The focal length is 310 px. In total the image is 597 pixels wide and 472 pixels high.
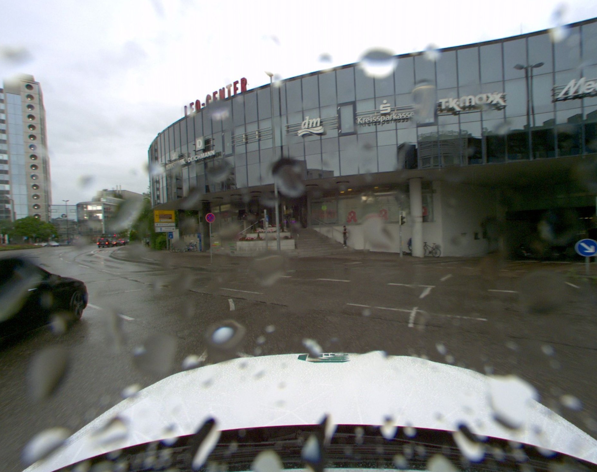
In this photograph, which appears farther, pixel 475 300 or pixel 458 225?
pixel 458 225

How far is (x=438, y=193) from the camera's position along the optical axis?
22.7 metres

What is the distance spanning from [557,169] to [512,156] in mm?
5725

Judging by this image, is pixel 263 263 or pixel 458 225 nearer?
pixel 263 263

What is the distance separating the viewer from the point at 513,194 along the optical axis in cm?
2873

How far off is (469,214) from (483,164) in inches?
371

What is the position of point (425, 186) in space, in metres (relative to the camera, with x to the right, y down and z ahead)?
(9.81, -3.80, 23.30)

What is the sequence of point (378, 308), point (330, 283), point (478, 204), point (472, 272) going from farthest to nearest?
point (478, 204) > point (472, 272) > point (330, 283) > point (378, 308)

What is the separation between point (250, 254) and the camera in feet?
73.6

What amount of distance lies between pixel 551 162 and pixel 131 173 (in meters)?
41.8

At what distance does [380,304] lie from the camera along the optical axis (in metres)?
6.92

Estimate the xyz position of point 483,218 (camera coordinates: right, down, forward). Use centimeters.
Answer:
(1677, -154, 2699)

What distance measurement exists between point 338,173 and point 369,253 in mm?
6716

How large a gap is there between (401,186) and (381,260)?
7.07m

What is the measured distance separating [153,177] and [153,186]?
1086 millimetres

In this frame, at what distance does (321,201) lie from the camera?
25.9 m

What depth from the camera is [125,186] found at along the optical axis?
1558 inches

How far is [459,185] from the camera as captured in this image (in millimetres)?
24414

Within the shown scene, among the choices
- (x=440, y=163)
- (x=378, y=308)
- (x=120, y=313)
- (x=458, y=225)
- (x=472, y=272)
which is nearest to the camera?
(x=378, y=308)

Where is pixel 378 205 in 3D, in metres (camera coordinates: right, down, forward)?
(6.33, -2.40, 23.96)

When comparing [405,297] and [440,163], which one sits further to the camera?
[440,163]

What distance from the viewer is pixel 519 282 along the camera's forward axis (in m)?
9.40

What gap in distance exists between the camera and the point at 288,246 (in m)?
22.7
